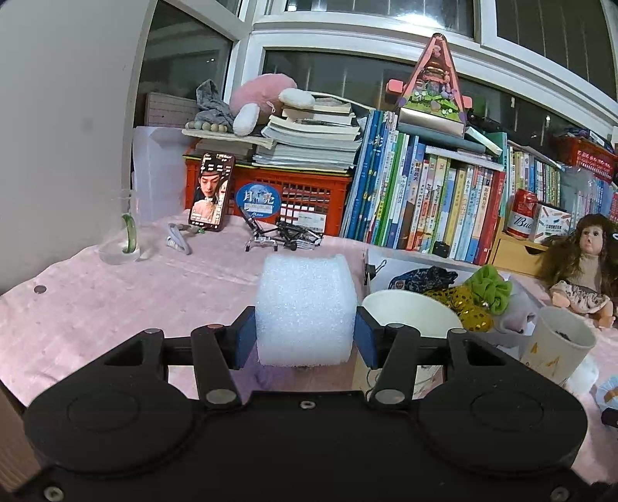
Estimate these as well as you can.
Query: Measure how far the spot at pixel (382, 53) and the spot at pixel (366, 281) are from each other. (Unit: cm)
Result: 67.2
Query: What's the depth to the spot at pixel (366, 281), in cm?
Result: 38.1
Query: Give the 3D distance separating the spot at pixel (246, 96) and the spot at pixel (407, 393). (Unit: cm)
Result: 63.2
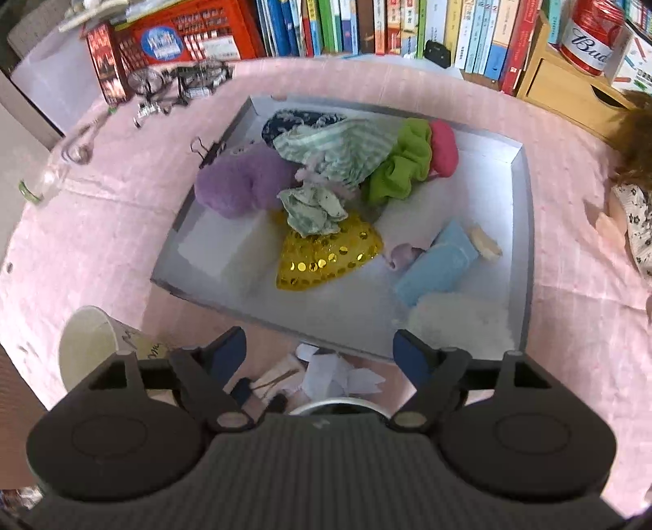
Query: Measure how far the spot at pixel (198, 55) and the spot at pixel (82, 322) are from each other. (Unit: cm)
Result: 43.7
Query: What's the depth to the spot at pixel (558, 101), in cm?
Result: 26.9
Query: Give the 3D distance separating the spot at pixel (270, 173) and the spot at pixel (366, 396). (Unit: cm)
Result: 17.1
